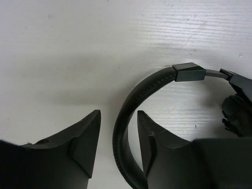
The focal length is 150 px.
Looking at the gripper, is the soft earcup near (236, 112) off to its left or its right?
Right
